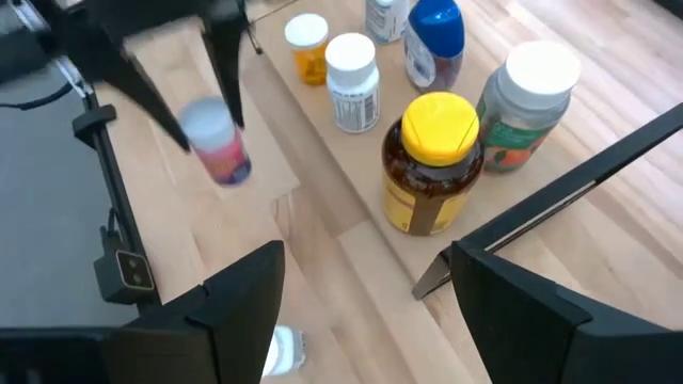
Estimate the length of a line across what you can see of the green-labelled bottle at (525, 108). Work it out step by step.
True size ~ 6.3 cm
Edge pixels: (488, 78), (552, 130)
Size in pixels = sqrt((552 - 488)**2 + (130 - 78)**2) = 82 px
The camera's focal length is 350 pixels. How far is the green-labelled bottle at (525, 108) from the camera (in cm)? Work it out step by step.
Depth = focal length * true size / size in pixels = 350 * 6.3 / 82 = 26.9 cm
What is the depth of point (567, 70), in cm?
24.3
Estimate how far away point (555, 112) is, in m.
0.252
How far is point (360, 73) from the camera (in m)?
0.300
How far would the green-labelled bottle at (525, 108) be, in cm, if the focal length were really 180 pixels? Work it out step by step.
Depth = focal length * true size / size in pixels = 180 * 6.3 / 82 = 13.8 cm
